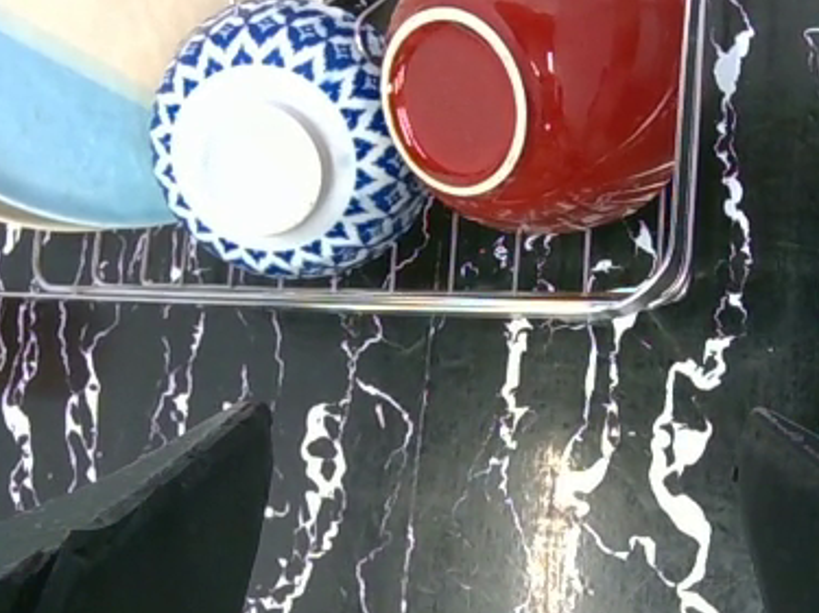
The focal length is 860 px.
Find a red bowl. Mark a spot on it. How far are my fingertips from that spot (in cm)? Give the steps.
Where the fingertips would meet: at (494, 430), depth ≈ 14.9 cm
Red bowl: at (531, 57), depth ≈ 25.4 cm
Ahead = object depth - fingertip depth = 25.4 - 14.9 = 10.5 cm
Right of the fingertips ≈ 1.0 cm
Down from the fingertips ≈ -9.7 cm
Straight-line distance = sqrt(ahead^2 + right^2 + down^2) = sqrt(10.5^2 + 1.0^2 + (-9.7)^2) = 14.3 cm
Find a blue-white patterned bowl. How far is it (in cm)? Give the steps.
Location: (285, 173)
Opposite edges: (238, 4), (318, 276)
Size in the image = sqrt((318 - 238)^2 + (276 - 4)^2) = 284 px
Actual size ≈ 10.7 cm
Depth = focal length * actual size / size in the image = 860 * 10.7 / 284 = 32.4 cm
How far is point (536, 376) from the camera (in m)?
0.367
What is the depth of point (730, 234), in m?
0.341
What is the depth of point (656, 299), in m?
0.347
